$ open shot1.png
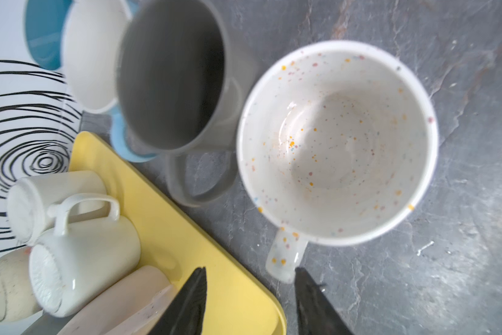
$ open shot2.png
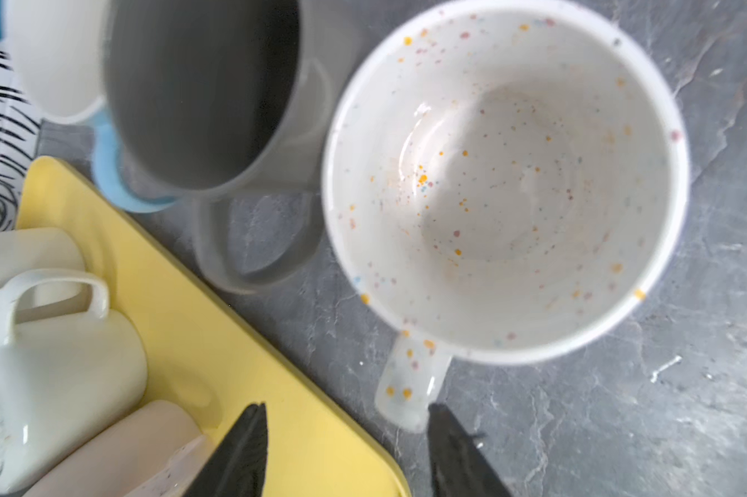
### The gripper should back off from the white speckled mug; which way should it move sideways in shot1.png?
Left.

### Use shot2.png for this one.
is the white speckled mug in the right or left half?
Right.

